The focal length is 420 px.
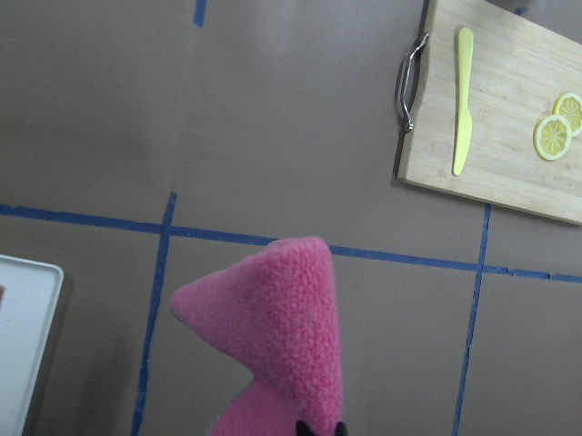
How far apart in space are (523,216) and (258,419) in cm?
53.3

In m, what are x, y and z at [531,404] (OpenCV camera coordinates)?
(0.341, 0.262, 0.598)

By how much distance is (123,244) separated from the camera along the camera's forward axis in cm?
41.0

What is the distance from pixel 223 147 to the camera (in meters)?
0.437

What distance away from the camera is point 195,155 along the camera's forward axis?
428 millimetres

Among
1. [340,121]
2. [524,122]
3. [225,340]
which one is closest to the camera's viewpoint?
[225,340]

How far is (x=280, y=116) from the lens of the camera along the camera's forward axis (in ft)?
1.493

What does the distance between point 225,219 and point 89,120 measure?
0.520ft

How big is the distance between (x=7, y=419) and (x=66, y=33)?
0.357m

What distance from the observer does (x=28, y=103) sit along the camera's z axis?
0.377m

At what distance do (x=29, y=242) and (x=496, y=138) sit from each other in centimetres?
53.6

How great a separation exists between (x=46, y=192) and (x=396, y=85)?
1.276ft

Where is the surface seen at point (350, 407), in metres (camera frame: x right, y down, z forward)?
(0.070, 0.222, 0.501)

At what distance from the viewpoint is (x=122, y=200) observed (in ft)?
1.336

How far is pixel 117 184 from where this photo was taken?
40.5 cm

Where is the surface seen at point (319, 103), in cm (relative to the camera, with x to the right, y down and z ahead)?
(3.1, -13.0, 46.9)

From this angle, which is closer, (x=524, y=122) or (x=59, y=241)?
(x=59, y=241)

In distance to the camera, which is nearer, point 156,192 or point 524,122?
point 156,192

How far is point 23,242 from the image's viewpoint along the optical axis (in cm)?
38.2

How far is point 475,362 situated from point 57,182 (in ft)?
1.768

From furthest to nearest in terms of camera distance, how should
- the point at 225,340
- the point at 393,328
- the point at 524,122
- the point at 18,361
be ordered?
the point at 524,122 → the point at 393,328 → the point at 18,361 → the point at 225,340

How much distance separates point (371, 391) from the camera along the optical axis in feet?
1.672

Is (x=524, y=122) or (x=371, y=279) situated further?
(x=524, y=122)
